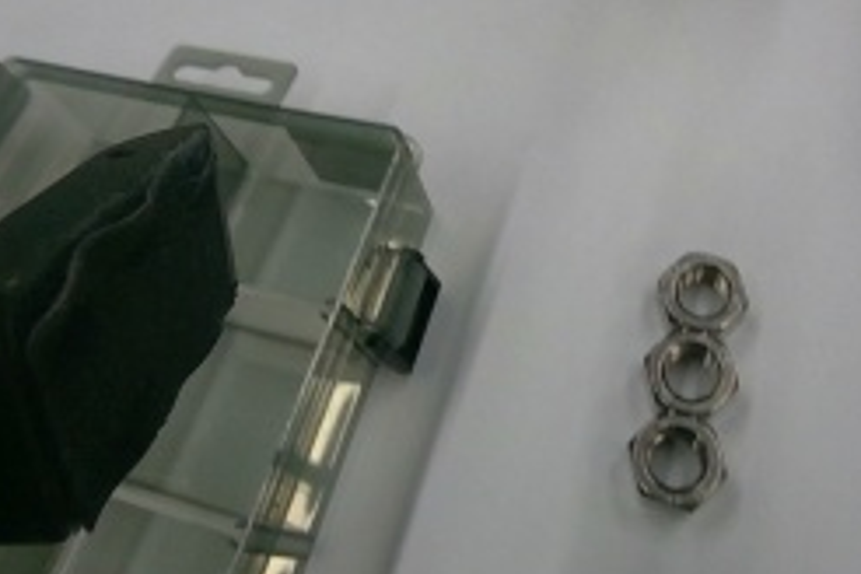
Compared with panning right, does panning the camera left carry less or more chance of the steel nut seen at (673, 439) blocking the middle of the view? less
Sorting the small silver metal nut seen at (691, 348) and the steel nut seen at (673, 439) by pixel row counted from the top, smallest first, which ends up first in the list: the steel nut seen at (673, 439) or the small silver metal nut seen at (691, 348)? the small silver metal nut
